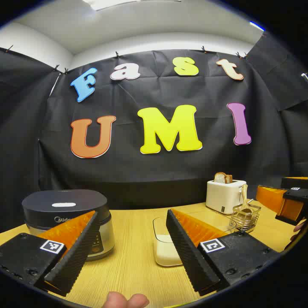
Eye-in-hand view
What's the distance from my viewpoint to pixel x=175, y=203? Approximately 70.2 centimeters.
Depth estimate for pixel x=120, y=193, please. 68.8 centimeters, roughly.
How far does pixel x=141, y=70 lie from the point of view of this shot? 79.5 centimeters or so.
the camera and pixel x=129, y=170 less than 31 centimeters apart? no
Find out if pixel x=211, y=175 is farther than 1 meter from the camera no
